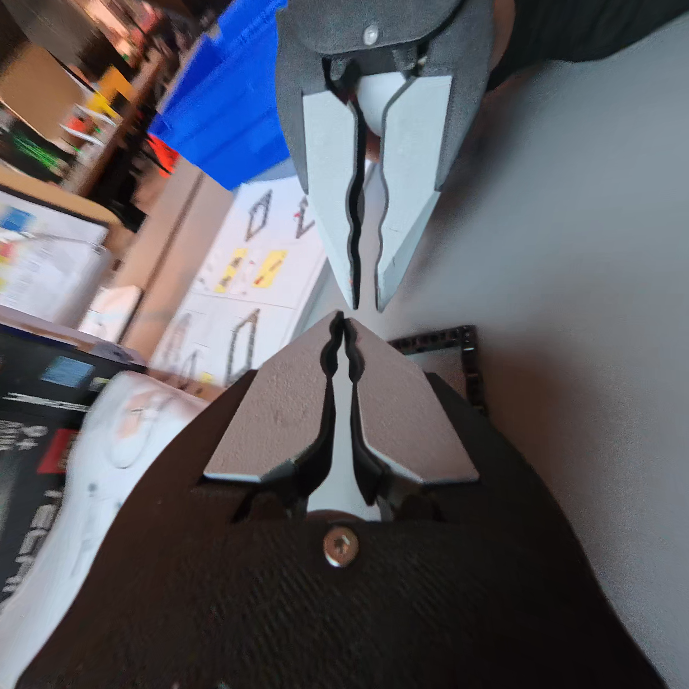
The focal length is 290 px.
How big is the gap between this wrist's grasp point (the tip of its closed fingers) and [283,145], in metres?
0.29

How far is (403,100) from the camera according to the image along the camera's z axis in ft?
0.40

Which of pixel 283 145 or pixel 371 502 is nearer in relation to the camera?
pixel 371 502

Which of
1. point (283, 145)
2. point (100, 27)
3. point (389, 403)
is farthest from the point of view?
point (100, 27)

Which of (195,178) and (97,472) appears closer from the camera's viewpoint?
(97,472)

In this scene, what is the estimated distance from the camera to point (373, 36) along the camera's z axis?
4.49 inches

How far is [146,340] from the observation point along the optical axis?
1.187ft

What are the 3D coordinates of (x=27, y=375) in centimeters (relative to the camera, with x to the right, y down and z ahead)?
(-27.2, 2.7, 24.8)

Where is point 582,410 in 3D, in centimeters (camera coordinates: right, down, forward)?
(9.9, 2.7, 12.1)

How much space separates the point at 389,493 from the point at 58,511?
14.00 inches

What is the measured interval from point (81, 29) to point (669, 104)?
6147mm

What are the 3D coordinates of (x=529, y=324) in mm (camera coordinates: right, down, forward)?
(92, -10, 143)

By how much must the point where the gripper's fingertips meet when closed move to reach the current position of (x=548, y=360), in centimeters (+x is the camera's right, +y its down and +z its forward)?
(9.5, 2.2, -1.9)

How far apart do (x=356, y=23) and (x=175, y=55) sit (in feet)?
14.31

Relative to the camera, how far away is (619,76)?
16.8cm

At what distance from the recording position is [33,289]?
0.33 m

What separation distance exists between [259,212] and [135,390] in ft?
0.72

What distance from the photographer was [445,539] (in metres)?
0.05

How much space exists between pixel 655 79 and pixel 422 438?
0.24 metres

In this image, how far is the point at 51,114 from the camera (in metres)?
1.32

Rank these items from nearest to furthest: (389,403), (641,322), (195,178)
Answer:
(389,403), (641,322), (195,178)

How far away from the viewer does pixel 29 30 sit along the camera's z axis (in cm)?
339.3

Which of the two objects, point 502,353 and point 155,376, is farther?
point 155,376

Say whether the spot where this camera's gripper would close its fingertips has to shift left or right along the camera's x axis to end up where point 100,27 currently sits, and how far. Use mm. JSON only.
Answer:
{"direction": "left", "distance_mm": 3004}

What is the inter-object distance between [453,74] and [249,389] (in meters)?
0.14

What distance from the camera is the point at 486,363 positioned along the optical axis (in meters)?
0.15

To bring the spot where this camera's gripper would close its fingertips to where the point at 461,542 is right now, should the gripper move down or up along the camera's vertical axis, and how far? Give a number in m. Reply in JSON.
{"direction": "down", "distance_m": 0.049}
